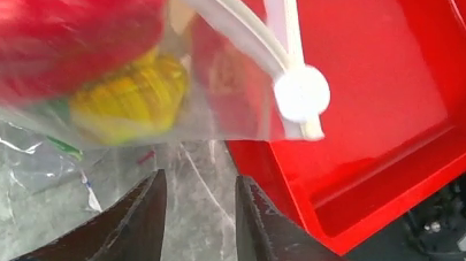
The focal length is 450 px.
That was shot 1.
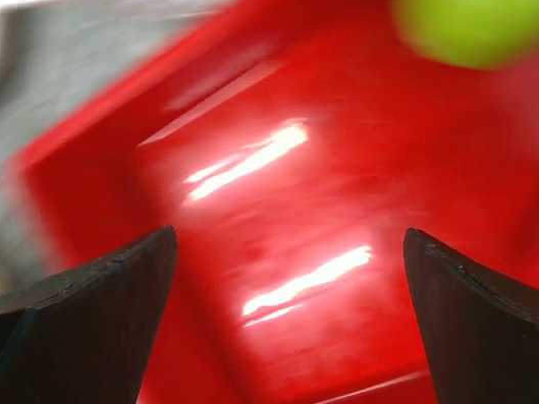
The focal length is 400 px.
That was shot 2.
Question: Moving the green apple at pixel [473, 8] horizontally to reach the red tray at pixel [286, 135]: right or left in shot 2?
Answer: left

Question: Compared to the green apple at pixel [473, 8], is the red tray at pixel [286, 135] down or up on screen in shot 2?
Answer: down

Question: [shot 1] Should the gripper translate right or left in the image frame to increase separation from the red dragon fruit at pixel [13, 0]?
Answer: right

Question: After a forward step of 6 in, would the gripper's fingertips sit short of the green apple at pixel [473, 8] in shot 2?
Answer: Nope

